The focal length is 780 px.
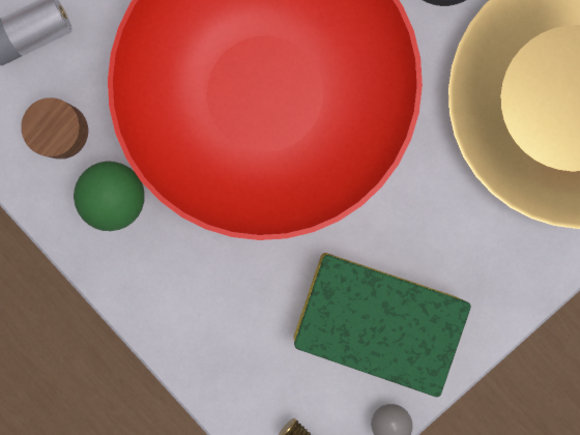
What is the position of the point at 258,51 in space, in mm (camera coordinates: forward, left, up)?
(485, 20, 104)

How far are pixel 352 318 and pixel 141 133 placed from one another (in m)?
0.167

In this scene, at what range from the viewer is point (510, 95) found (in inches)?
19.18

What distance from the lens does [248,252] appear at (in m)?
0.490

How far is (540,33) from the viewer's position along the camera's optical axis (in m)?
0.487

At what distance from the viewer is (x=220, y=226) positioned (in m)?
0.448

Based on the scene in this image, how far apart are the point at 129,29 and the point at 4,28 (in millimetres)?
81

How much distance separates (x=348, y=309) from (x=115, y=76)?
7.58 inches

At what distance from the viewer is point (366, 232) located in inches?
19.33

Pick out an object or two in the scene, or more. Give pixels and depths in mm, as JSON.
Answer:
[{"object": "cylinder", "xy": [54, 128], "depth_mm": 466}, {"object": "battery", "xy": [26, 29], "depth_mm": 463}, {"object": "sponge", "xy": [381, 324], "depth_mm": 460}]

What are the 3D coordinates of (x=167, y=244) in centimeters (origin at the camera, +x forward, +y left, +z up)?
(49.0, 7.8, -1.7)

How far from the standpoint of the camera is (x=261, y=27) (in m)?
0.485

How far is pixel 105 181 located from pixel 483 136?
0.749 ft

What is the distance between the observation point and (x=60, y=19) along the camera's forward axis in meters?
0.464

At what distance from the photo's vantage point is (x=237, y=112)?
0.486 metres
